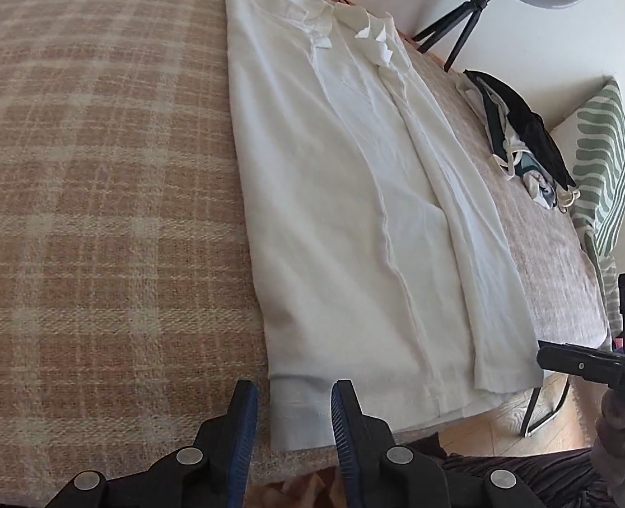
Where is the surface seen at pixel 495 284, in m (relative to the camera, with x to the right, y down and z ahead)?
(0.146, 0.020, 0.246)

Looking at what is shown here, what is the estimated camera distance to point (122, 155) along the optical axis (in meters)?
0.14

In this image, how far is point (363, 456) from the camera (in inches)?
3.04

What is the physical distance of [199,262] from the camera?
0.14 meters

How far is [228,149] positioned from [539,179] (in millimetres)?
529

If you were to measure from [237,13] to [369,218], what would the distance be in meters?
0.22

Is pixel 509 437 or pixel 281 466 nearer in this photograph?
pixel 281 466

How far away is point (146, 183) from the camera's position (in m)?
0.14

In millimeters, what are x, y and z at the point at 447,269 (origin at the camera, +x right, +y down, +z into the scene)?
(90, 9, 218)

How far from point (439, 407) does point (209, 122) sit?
0.19 meters

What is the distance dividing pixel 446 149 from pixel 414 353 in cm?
22.8

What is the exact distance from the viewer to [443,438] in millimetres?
668

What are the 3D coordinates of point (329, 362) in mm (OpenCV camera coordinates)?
(7, 42, 129)

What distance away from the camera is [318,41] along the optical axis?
0.938ft

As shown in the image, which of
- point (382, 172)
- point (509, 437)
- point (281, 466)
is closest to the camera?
point (281, 466)

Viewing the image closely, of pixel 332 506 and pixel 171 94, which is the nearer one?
pixel 171 94

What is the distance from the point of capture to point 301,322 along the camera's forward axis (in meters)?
0.13

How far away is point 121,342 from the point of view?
0.10 m

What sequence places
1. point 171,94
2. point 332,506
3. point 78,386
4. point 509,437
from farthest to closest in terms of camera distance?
point 509,437 > point 332,506 > point 171,94 > point 78,386

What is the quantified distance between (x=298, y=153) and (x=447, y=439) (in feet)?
2.47

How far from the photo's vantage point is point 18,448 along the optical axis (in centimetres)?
6.8

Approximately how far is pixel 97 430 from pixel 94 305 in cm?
4.5

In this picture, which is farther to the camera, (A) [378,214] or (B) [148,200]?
(A) [378,214]
